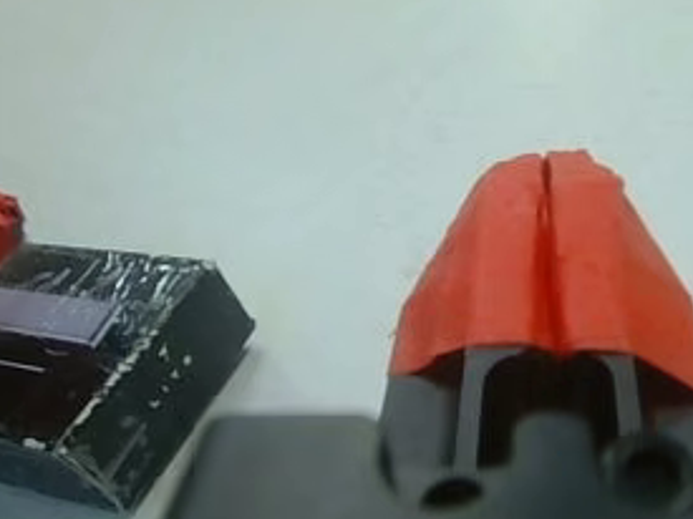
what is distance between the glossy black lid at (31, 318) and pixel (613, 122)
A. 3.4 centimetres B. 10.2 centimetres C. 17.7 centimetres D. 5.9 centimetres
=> C
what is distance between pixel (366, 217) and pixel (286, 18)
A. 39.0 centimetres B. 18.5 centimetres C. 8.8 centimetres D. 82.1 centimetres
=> B
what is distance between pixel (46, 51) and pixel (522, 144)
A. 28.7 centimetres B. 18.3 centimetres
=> A
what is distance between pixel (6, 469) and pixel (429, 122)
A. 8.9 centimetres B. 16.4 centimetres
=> B
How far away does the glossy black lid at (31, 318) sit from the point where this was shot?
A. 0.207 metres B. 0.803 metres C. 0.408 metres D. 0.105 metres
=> A
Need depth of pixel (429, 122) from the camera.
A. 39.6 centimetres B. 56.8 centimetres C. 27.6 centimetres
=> C
